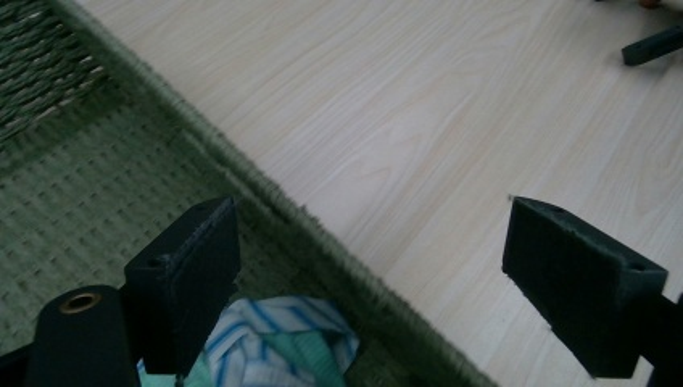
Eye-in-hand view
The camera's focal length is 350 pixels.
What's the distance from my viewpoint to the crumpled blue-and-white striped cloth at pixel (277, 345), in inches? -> 7.2 inches
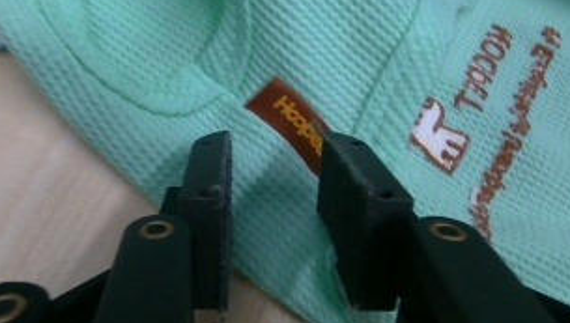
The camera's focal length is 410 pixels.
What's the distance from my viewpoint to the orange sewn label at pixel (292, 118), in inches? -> 4.0 inches
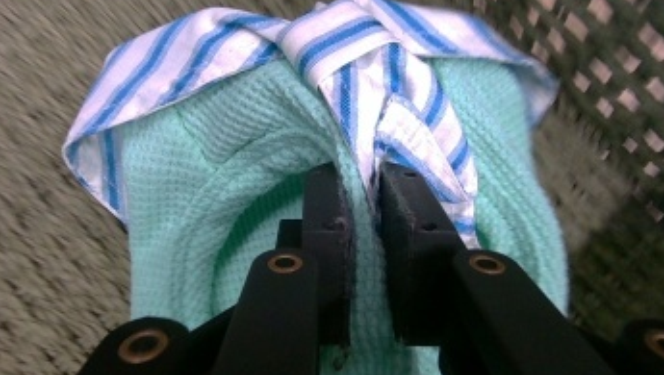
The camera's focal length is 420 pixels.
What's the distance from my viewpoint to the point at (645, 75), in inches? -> 4.6 inches
